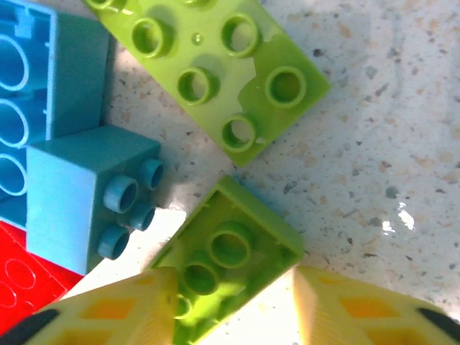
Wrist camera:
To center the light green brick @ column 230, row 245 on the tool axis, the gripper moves 2 mm left and 15 mm up.
